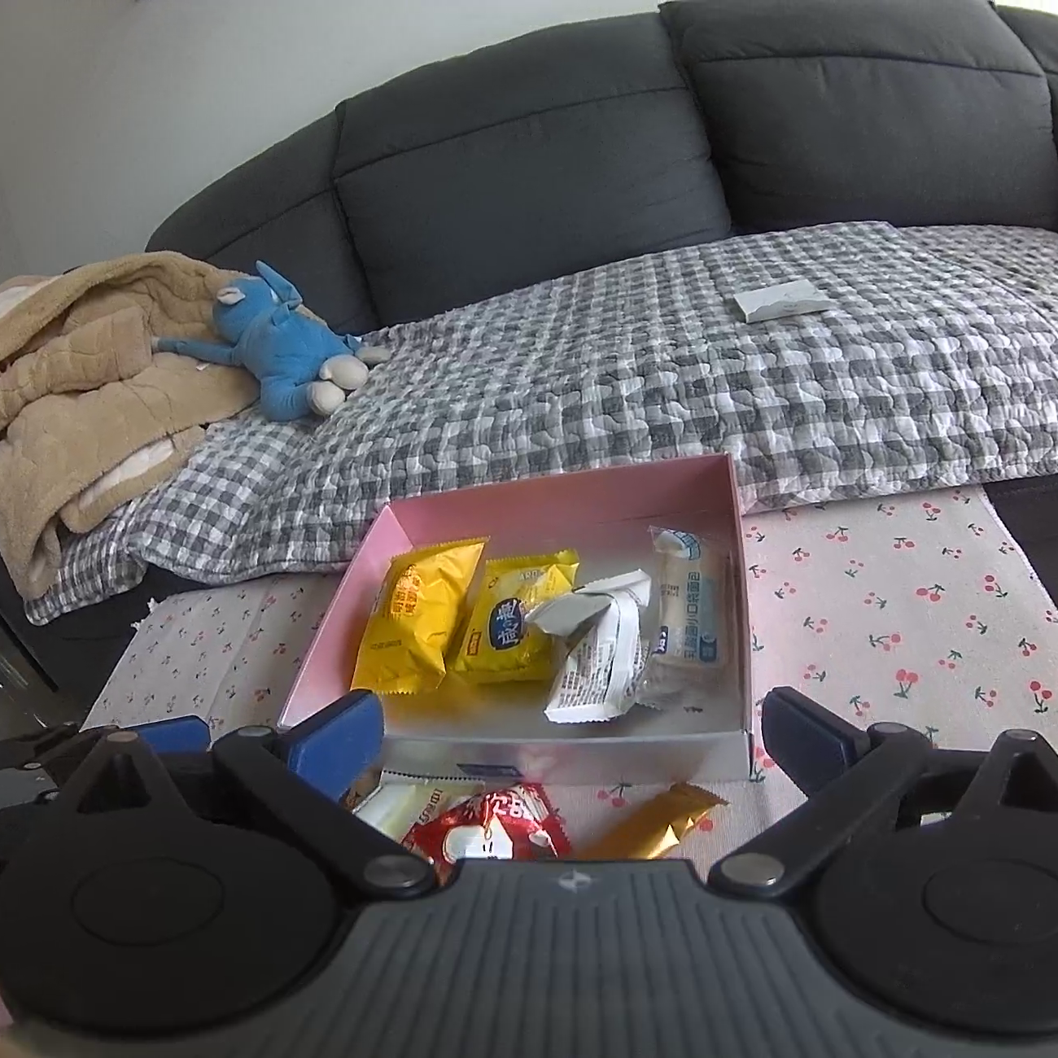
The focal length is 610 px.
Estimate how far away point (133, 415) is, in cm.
67.0
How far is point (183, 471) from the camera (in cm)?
61.4
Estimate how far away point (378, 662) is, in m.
0.336
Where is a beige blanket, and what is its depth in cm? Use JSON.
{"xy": [86, 449], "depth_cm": 61.1}
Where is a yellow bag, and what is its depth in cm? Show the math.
Location: (425, 585)
Endpoints: (376, 600), (455, 624)
Size in pixels = √((455 - 376)² + (624 - 600)²) = 83 px
Real size ≈ 4.9 cm
Distance from the camera = focal length · real size / size in pixels = 610 · 4.9 / 83 = 36.0 cm
